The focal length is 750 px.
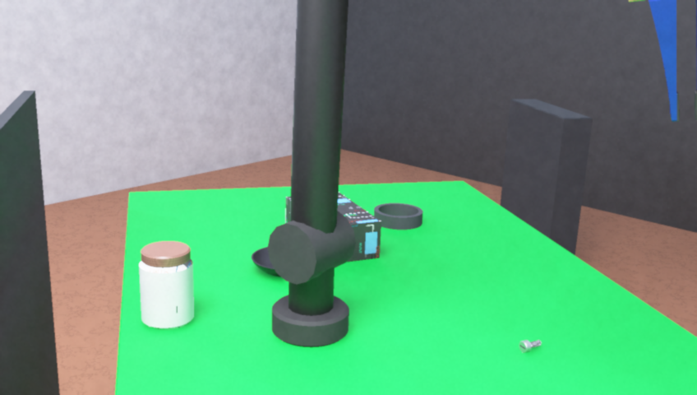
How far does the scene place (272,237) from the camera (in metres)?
0.923

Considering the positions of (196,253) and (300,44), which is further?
(196,253)

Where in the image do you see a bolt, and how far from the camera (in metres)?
(528, 346), 0.934 metres

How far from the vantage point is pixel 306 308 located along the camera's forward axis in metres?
0.937

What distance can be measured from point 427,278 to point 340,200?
24.3 centimetres

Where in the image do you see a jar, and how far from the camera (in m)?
(166, 285), 0.940 m

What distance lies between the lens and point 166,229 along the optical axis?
1.337m

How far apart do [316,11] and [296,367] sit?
410 millimetres

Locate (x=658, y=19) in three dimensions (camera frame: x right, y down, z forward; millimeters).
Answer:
(257, -148, 623)

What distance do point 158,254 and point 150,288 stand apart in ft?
0.144

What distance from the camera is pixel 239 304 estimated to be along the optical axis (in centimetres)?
104.5

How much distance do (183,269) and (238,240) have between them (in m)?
0.347

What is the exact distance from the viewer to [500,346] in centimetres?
95.3

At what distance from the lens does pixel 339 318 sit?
0.939 meters

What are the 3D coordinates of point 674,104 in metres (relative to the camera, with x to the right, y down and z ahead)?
(0.283, -0.081, 0.652)

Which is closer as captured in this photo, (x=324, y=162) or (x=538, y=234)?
(x=324, y=162)

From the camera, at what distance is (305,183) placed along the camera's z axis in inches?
35.12

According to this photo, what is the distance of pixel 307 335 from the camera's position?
92.4cm

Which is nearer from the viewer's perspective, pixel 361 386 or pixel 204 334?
pixel 361 386
